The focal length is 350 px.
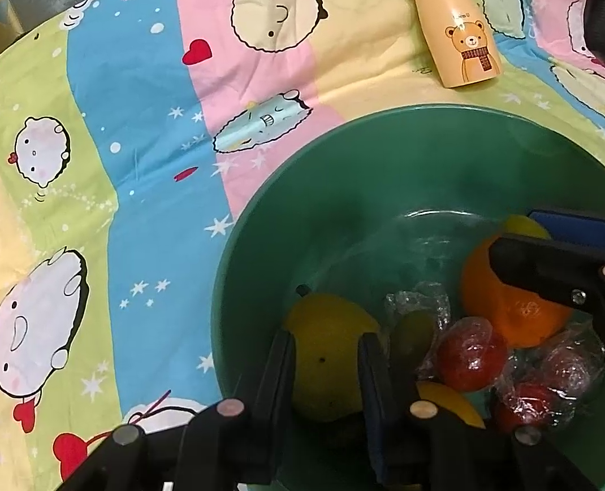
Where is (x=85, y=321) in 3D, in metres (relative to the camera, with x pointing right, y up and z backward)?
(-0.179, -0.060, -0.240)

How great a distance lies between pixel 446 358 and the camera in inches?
5.32

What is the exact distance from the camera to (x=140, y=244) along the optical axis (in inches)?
10.81

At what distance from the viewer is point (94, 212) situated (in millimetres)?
326

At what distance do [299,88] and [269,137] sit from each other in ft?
0.22

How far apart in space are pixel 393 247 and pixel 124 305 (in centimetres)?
20.2

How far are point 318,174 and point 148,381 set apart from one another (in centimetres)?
17.0

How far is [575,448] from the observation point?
95 mm

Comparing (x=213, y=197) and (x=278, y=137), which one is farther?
(x=278, y=137)

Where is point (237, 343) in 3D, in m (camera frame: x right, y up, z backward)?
(-0.027, -0.040, -0.137)

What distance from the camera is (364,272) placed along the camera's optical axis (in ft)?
0.67

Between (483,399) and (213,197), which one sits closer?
(483,399)

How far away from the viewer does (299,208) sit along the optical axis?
0.18 m

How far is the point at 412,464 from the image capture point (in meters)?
0.06

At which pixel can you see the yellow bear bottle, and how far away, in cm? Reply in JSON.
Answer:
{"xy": [453, 22], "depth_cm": 25.4}

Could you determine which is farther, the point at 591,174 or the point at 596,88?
the point at 596,88

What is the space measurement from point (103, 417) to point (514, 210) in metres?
0.31

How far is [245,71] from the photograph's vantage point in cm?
29.2
